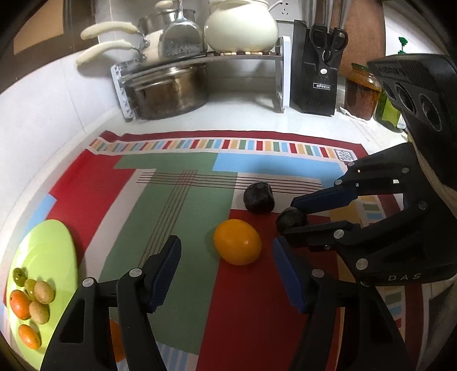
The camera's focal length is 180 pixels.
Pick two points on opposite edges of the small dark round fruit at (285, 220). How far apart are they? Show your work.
Actual size ≈ 2.5 cm
Edge pixels: (275, 224), (305, 213)
Size in pixels = √((305 − 275)² + (224 − 213)²) = 32 px
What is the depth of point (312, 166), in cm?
20.2
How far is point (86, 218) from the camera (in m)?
0.170
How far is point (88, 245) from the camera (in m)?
0.144
